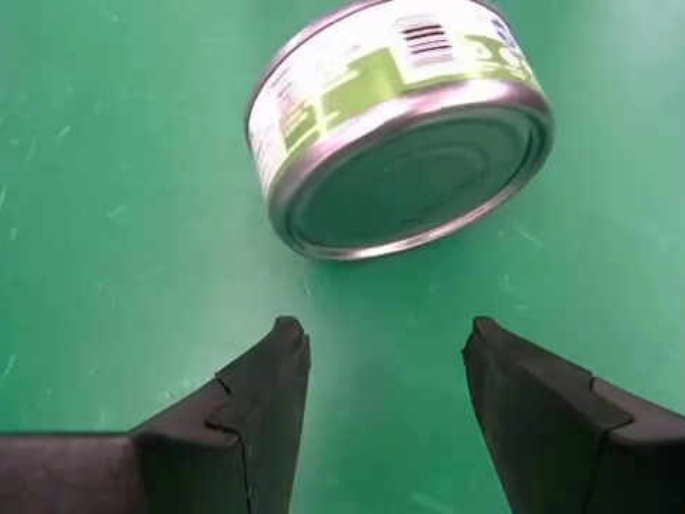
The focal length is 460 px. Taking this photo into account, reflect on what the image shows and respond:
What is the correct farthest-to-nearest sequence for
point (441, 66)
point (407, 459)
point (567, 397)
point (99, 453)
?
point (407, 459) → point (441, 66) → point (567, 397) → point (99, 453)

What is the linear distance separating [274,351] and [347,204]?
5.3 centimetres

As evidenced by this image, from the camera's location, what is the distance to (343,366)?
0.159 m

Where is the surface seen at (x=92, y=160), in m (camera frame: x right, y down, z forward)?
(-0.107, -0.041, 0.196)

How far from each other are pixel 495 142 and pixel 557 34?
0.131 m

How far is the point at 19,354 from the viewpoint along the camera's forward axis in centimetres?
16.6

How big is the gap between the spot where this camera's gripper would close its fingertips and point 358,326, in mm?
55

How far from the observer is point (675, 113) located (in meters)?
0.191

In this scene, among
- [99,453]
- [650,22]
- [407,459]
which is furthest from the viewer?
[650,22]

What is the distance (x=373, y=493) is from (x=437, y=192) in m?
0.095

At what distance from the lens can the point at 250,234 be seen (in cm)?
17.9

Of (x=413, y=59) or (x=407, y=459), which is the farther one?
(x=407, y=459)

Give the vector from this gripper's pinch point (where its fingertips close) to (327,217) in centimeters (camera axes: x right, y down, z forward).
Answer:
(-1.4, -3.1, 1.9)

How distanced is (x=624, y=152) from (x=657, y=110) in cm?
2.7

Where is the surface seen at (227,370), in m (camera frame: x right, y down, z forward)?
(-0.019, 0.019, 0.077)

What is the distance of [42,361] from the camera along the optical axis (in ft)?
0.538

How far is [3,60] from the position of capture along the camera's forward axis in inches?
8.65

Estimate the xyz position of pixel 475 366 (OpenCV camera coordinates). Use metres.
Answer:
(0.028, 0.023, 0.096)

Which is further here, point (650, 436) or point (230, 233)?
point (230, 233)

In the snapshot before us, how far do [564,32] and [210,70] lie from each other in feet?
0.532

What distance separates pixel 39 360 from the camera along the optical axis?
164 mm

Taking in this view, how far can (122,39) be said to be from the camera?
0.725ft

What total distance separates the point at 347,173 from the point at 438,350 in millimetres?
77

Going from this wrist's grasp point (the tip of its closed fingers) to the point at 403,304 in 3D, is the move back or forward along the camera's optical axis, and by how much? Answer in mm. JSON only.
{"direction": "forward", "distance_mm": 56}

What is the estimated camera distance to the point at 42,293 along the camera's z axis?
17.4cm

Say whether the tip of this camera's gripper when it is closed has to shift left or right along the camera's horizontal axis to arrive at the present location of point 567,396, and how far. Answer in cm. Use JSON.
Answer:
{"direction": "right", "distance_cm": 2.3}

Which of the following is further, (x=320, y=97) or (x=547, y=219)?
(x=547, y=219)
